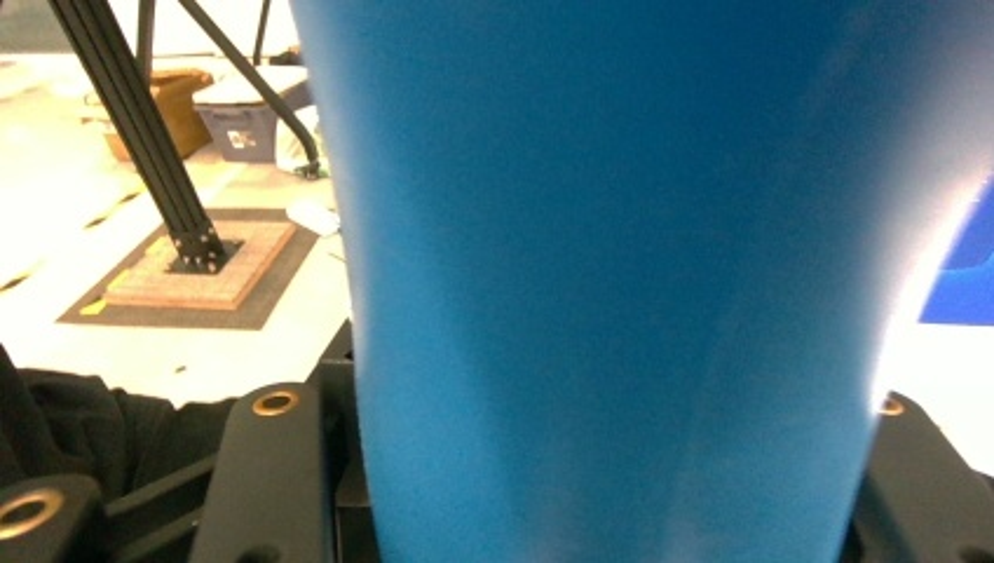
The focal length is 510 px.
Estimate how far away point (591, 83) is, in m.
0.040
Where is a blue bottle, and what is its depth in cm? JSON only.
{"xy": [610, 235], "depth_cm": 4.5}
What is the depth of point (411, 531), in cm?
6.8
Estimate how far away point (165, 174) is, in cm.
140.5
